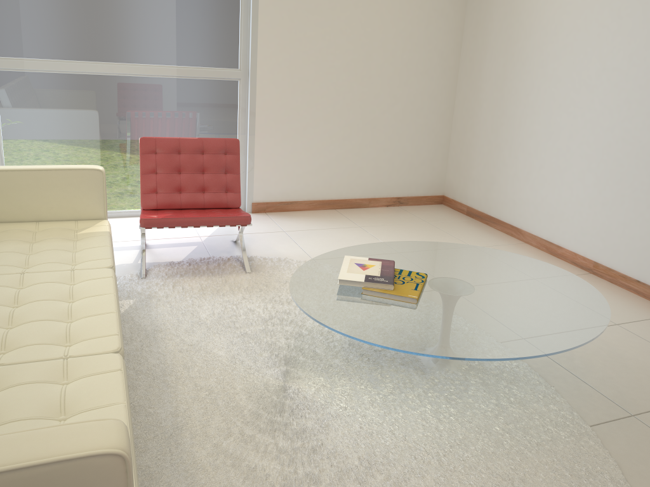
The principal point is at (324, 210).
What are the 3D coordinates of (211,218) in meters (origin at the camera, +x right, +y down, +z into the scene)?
(-0.72, 0.05, 3.57)

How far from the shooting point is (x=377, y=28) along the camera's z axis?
202 inches

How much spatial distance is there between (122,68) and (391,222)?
262cm

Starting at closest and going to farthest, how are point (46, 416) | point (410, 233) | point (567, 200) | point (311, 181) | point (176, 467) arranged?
point (46, 416)
point (176, 467)
point (567, 200)
point (410, 233)
point (311, 181)

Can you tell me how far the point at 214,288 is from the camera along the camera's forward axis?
3452 mm

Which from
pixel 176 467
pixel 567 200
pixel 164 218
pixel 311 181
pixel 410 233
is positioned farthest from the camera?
pixel 311 181

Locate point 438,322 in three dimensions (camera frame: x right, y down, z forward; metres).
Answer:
(0.47, 0.46, 2.31)

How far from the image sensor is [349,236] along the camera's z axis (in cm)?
465

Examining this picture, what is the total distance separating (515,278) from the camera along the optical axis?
112 inches

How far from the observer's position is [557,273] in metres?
2.95

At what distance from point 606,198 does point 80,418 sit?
3709 millimetres

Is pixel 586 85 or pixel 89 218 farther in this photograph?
pixel 586 85

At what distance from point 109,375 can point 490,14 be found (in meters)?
4.59

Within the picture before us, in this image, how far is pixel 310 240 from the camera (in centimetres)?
450

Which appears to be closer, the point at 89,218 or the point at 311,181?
the point at 89,218

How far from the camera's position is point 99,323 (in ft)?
6.73

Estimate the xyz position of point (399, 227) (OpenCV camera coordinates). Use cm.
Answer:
(66, 15, 500)

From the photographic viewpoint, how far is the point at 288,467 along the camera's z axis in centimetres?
201

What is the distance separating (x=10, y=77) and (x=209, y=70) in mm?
1493

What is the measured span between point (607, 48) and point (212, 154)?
288 centimetres

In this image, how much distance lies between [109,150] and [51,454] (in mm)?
3980

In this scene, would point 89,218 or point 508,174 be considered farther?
point 508,174

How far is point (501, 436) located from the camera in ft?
7.37
